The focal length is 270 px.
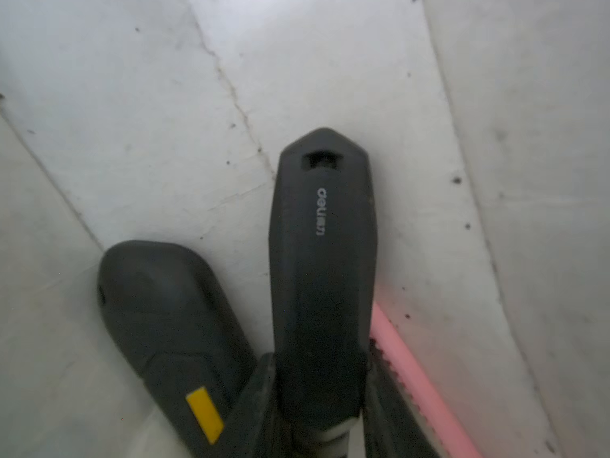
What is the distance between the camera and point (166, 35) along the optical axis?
97 mm

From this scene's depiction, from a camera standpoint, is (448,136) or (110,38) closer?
(448,136)

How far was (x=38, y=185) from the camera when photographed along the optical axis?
109 mm

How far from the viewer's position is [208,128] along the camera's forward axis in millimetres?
98

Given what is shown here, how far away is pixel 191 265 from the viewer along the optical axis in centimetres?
9.5

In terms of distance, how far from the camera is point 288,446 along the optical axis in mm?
80

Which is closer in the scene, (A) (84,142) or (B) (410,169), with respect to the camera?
(B) (410,169)

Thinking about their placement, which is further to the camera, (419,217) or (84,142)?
(84,142)

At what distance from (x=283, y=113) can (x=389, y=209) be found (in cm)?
4.7

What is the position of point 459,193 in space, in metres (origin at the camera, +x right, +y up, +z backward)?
(0.049, 0.011, -0.082)

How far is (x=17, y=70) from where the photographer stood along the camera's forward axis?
0.11 m

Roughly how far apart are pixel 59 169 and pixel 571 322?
0.634 feet

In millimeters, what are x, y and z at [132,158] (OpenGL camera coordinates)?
(-64, 25, -104)

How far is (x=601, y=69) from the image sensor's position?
7.0cm

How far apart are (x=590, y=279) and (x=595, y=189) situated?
2.8 centimetres

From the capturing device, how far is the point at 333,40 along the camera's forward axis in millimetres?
87

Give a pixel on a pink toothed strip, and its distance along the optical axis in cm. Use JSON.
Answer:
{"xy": [423, 389], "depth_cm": 9.2}

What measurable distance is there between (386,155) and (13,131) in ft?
0.46

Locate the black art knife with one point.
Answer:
(323,261)
